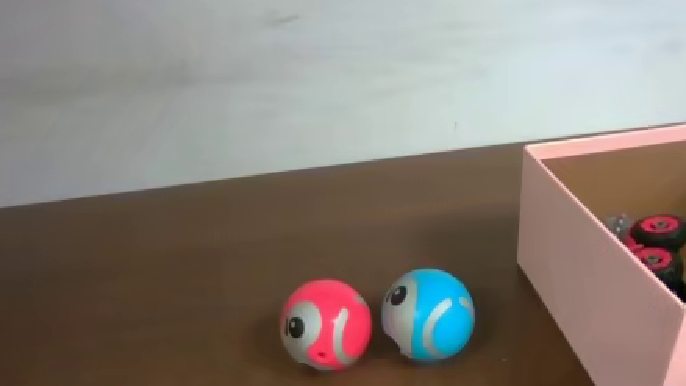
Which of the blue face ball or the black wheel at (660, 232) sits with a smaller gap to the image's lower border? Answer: The blue face ball.
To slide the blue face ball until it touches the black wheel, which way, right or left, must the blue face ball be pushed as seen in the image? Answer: Right.
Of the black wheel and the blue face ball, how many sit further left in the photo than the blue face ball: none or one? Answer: None.
